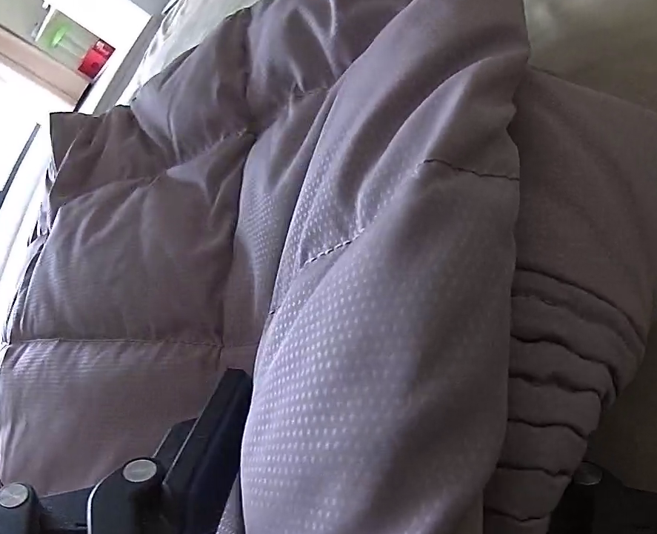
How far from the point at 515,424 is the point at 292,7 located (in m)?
0.13

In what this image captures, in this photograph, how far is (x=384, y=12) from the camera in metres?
0.11

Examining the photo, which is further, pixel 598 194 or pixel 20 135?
pixel 20 135

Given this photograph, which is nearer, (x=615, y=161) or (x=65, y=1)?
(x=615, y=161)

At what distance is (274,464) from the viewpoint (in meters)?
0.07

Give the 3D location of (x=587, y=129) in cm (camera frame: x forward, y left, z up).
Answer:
(7.6, -5.0, 2.7)

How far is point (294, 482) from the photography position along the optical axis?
6.6 cm

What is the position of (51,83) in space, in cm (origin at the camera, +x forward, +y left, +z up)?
(193.1, 146.3, 94.6)

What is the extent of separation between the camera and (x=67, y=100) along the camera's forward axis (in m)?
2.00

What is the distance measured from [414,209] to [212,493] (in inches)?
2.48

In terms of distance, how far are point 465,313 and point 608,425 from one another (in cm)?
6.9

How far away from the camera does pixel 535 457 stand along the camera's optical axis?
63mm

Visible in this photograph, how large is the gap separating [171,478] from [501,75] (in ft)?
0.31

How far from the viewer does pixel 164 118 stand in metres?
0.16

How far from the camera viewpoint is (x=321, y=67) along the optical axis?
0.406ft

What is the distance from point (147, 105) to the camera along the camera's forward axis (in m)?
0.17

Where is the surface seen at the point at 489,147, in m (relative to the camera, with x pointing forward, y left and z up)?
(0.069, -0.026, 0.019)

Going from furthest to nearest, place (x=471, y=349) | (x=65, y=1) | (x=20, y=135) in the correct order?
(x=20, y=135)
(x=65, y=1)
(x=471, y=349)

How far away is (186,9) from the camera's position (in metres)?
0.83

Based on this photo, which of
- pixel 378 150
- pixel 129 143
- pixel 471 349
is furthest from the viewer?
pixel 129 143

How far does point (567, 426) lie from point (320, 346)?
0.142 feet

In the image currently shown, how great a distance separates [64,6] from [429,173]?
2.31 meters

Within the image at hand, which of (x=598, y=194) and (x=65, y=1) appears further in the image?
(x=65, y=1)
